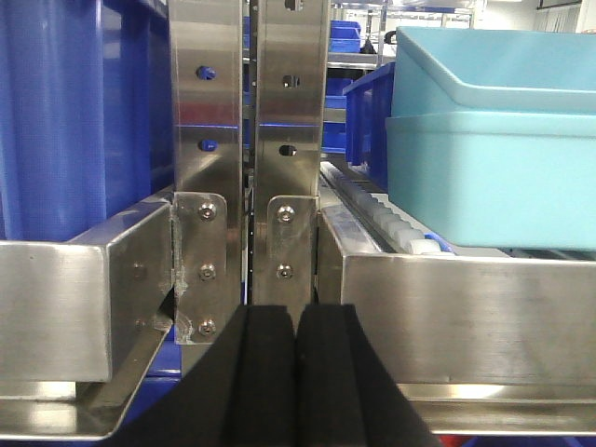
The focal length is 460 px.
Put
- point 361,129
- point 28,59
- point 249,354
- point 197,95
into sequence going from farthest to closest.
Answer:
point 361,129, point 197,95, point 28,59, point 249,354

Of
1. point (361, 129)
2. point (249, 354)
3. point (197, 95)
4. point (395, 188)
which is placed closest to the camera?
point (249, 354)

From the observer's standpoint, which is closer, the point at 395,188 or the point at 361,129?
the point at 395,188

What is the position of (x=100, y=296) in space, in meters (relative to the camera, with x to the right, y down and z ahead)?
(-0.090, 0.045, 0.222)

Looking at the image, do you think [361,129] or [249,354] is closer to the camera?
[249,354]

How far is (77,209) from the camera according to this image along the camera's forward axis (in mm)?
273

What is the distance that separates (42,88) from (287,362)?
219 mm

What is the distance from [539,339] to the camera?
0.791 ft

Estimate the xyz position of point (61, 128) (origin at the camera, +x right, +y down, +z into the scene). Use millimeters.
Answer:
(-125, -41, 257)

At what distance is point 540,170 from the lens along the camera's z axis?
344 mm

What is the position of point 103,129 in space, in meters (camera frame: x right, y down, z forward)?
(-0.114, -0.045, 0.286)

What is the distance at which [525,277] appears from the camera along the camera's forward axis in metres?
0.236

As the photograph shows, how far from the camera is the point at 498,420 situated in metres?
0.283

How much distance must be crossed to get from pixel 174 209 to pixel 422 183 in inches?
8.31

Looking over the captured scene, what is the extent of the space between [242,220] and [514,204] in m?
0.206

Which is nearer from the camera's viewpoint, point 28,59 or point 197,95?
point 28,59

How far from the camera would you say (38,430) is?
245 millimetres

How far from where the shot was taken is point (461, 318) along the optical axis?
238 millimetres

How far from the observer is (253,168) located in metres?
0.344

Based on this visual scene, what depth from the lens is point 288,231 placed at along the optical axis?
0.335 m

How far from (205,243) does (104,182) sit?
0.084m

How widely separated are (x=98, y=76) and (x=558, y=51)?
21.08 inches

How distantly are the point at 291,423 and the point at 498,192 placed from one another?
32.0cm
